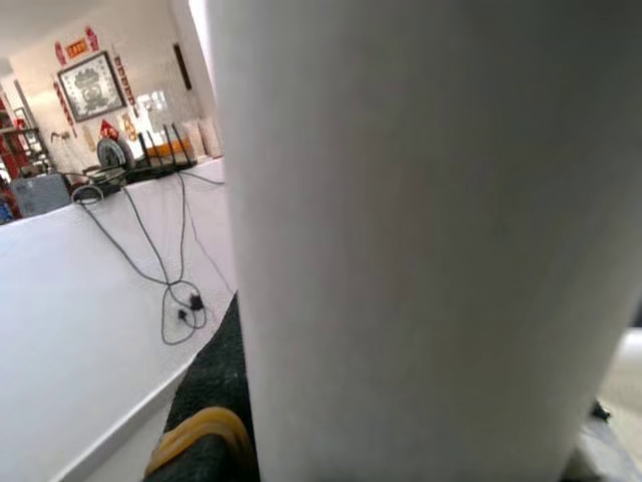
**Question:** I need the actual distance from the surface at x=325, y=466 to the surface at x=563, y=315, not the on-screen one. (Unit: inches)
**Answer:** 1.7 inches

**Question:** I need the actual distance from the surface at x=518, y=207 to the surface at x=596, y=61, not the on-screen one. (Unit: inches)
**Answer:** 0.6 inches

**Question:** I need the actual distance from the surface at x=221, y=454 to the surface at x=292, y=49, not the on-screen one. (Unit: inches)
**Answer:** 2.4 inches

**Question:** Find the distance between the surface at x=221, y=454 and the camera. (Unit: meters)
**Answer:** 0.066 meters

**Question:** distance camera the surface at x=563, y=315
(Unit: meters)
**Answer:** 0.050 meters

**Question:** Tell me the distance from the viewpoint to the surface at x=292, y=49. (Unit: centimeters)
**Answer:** 4.6 centimeters

